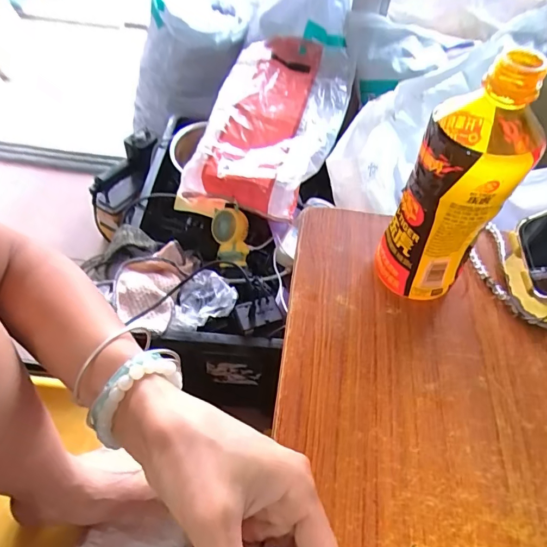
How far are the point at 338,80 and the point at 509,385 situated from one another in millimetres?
752

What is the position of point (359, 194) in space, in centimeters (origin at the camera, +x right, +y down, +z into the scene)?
(10.2, -9.4, 50.8)

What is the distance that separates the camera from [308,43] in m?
0.93

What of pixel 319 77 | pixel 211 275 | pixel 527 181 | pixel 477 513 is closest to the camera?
pixel 477 513

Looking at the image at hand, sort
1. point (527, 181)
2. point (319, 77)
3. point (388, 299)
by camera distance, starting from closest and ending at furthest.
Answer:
point (388, 299) → point (527, 181) → point (319, 77)

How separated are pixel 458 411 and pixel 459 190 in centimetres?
15.9

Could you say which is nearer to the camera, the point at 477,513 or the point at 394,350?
the point at 477,513

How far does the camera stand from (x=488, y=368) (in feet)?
1.10

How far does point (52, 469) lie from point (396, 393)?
27.5cm

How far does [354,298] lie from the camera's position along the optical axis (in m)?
0.36

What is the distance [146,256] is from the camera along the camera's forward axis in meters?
0.73

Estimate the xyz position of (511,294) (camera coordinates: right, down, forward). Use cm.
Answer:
(20.6, 1.8, 37.0)

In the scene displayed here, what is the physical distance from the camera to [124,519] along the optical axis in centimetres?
44.4

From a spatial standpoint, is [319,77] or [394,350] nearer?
[394,350]

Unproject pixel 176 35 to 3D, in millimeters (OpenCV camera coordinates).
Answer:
(-244, -598, 1072)

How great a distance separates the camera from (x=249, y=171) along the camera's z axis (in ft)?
2.55

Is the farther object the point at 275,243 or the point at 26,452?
the point at 275,243

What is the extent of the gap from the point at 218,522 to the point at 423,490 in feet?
0.53

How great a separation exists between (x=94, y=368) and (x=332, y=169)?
0.34 metres

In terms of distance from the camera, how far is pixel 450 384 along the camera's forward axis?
324mm

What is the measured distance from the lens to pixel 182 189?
80.5 centimetres

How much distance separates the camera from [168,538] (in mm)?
480

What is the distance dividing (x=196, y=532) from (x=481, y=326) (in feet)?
0.92
